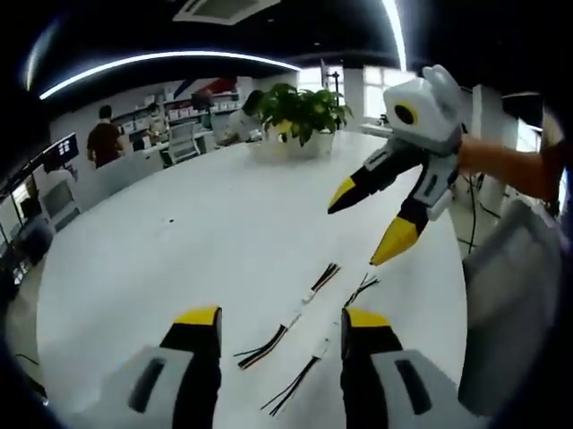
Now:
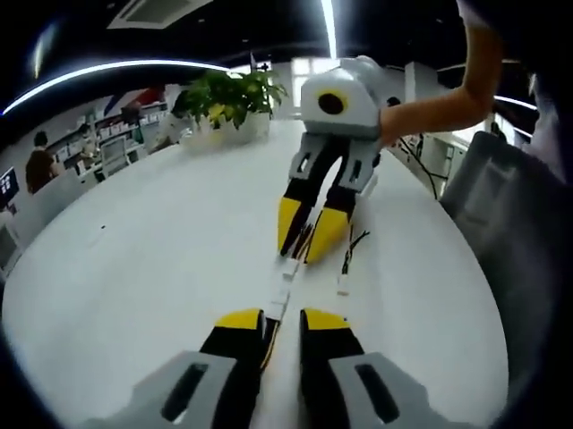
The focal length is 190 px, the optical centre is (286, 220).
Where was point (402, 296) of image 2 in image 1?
hidden
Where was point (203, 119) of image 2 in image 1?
[272, 128]
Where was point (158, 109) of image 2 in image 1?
[230, 99]
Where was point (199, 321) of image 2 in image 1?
[238, 312]
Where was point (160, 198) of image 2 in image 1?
[225, 205]
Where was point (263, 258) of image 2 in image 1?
[294, 280]
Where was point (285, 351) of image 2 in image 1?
[285, 346]
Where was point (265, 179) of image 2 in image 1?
[317, 206]
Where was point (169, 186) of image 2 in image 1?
[234, 193]
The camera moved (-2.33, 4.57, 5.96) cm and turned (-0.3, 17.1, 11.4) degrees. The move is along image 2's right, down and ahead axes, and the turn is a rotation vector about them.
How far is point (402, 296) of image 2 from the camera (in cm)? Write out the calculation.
Match in image 1: hidden, so can't triangulate
Depth by eye ≈ 13.0 cm
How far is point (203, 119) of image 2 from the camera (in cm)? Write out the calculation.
Match in image 1: (272, 128)
Lens distortion: too large to triangulate
Depth by eye ≈ 58.7 cm
